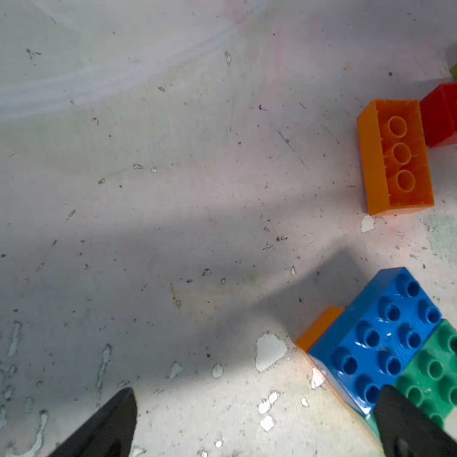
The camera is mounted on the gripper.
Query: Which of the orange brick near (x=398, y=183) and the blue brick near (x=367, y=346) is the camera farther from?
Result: orange brick
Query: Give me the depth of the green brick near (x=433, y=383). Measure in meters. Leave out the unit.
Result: 0.122
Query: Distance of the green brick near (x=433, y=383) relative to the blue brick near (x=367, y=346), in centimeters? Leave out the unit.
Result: 4.0
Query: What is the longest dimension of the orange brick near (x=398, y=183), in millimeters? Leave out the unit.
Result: 65
